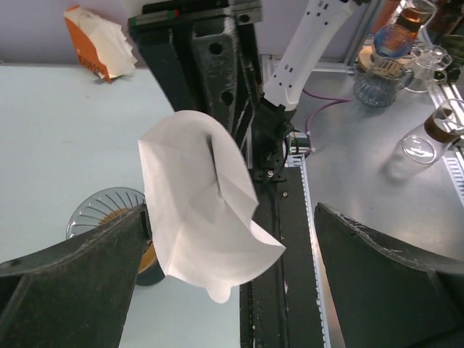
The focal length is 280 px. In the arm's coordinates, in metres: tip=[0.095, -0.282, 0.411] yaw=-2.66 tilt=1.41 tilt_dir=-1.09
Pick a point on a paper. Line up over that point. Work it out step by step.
Paper: at (201, 202)
Spot straight below the gripper: (229, 233)
Gap right in the picture ≈ -0.018 m
Gap up in the picture ≈ 0.017 m
Picture right, in the arm's axes = (cos(yaw), sin(yaw)) = (cos(-2.66), sin(-2.66)) = (-0.886, -0.463)
Picture up, in the arm's axes = (-sin(yaw), cos(yaw)) = (0.463, -0.886)
Move = gap right × picture right + gap up × picture up = -0.018 × (-0.886, -0.463) + 0.017 × (0.463, -0.886) = (0.024, -0.007) m
New position = tip + move = (0.095, -0.282) + (0.024, -0.007) = (0.119, -0.289) m
Distance to move = √(0.024² + (-0.007)²) = 0.025 m
Lined up before moving (within 0.02 m)? 0.025 ≥ 0.02, so no
